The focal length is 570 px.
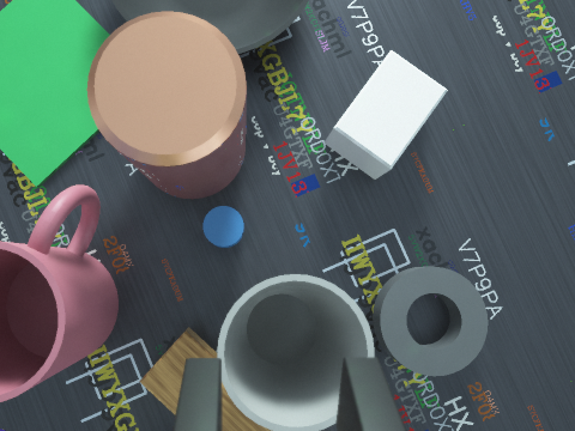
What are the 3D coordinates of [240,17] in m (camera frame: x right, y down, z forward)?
(-0.030, -0.125, 0.355)

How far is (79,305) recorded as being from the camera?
25.8cm

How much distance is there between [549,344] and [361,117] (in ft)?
0.60

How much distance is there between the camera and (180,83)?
0.23 meters

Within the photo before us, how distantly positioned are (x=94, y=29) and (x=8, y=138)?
0.281 ft

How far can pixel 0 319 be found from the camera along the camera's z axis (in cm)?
31.9

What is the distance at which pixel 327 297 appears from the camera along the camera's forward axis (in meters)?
0.27

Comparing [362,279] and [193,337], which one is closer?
[193,337]

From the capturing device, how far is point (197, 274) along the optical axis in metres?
0.34

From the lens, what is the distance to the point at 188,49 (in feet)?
0.76

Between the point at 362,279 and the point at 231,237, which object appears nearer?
the point at 231,237

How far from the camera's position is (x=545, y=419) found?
1.153 feet

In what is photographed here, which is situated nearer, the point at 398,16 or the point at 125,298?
the point at 125,298

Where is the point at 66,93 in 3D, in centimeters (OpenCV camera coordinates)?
(-13.6, -7.5, 34.2)

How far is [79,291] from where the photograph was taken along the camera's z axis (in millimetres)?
263

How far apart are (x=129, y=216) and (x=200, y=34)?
0.15 m

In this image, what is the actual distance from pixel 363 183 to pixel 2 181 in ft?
0.73
